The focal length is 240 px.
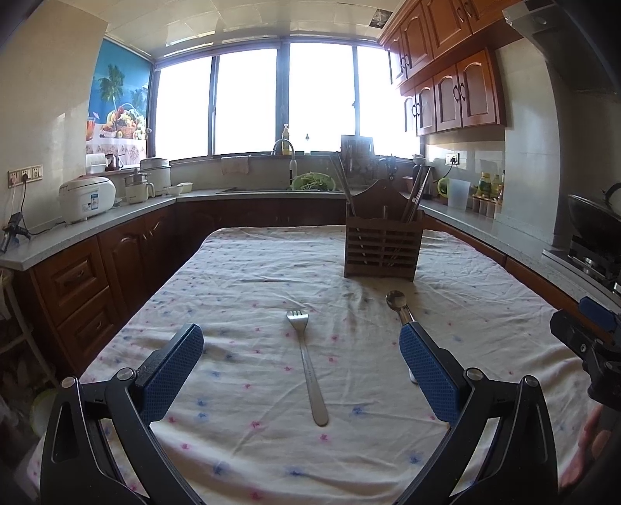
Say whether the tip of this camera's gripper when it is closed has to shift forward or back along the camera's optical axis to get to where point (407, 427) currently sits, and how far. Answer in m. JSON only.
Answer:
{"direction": "forward", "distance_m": 0.023}

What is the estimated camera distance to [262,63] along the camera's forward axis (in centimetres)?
167.4

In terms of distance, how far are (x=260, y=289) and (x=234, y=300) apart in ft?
0.170

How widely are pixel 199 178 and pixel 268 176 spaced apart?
60.0 cm

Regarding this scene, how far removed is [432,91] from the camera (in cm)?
113.1

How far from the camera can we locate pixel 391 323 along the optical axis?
303mm

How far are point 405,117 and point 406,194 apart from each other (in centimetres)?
72.3

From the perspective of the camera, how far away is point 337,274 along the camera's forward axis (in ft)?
1.486

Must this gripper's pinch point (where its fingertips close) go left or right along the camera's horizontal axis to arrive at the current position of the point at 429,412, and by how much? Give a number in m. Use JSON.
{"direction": "right", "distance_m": 0.123}

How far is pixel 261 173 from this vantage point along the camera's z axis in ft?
5.988

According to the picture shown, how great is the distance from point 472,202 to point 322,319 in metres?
1.303

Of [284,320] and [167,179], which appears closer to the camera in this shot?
[284,320]

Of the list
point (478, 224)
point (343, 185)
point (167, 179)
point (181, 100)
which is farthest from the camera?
point (181, 100)

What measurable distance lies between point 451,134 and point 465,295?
139.0 cm

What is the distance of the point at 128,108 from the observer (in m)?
1.406

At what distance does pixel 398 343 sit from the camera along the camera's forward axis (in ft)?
0.872

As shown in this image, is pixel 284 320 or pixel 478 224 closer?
pixel 284 320

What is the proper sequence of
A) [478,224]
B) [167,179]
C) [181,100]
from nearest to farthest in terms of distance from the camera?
[478,224]
[167,179]
[181,100]

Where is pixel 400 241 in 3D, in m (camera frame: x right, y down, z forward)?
(0.185, -0.024, 0.407)

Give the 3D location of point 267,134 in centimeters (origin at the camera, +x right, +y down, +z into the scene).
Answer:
(-27.8, -105.7, 191.7)

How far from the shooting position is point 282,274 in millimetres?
453

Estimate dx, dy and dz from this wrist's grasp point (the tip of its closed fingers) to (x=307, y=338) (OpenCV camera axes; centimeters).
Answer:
(1.1, 6.7, 15.1)

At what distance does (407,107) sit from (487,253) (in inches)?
61.72

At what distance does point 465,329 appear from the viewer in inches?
10.66

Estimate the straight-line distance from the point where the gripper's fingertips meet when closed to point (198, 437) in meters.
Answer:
0.144

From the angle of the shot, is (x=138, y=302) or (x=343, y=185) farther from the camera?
(x=138, y=302)

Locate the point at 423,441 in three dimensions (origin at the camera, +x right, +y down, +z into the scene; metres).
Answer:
(0.105, 0.157, 0.135)
